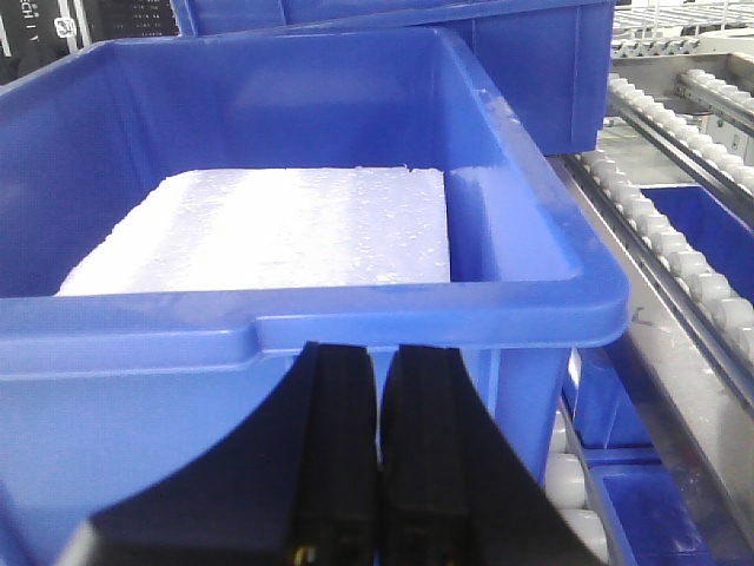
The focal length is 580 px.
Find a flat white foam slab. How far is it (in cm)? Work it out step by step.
Pixel: (272, 230)
Edges: (110, 233), (447, 221)
Size in pixels = sqrt((447 - 110)^2 + (233 - 221)^2) = 337 px
Physical size ≈ 23.6 cm
Distance = focal length * physical size / size in pixels = 580 * 23.6 / 337 = 40.6 cm
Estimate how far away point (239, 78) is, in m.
0.58
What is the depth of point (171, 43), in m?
0.59
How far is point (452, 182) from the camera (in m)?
0.46
